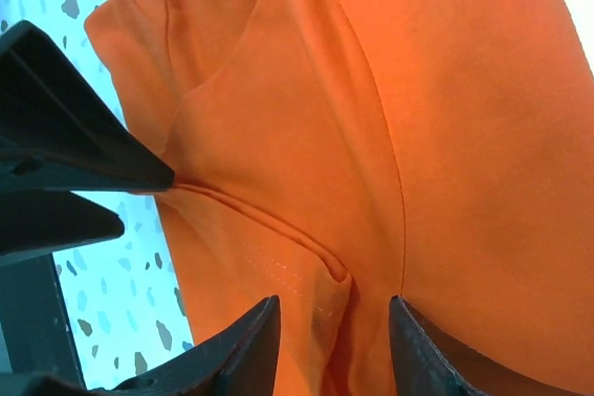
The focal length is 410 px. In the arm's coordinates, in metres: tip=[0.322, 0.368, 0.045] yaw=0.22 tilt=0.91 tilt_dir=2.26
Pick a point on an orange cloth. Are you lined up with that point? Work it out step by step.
Orange cloth: pixel (367, 152)
Spot straight below the gripper: (365, 296)
Gap right in the picture ≈ 0.005 m
Gap up in the picture ≈ 0.056 m
Picture right, in the arm's axes = (cos(yaw), sin(yaw)) = (cos(0.22), sin(0.22)) = (0.976, 0.218)
Picture up, in the arm's axes = (-sin(yaw), cos(yaw)) = (-0.218, 0.976)
Move = gap right * picture right + gap up * picture up = 0.005 * (0.976, 0.218) + 0.056 * (-0.218, 0.976) = (-0.007, 0.056) m
New position = tip + move = (0.322, 0.368) + (-0.007, 0.056) = (0.315, 0.424) m
Distance to move = sqrt((-0.007)^2 + 0.056^2) = 0.056 m
Lined up (within 0.02 m)? 0.056 >= 0.02, so no
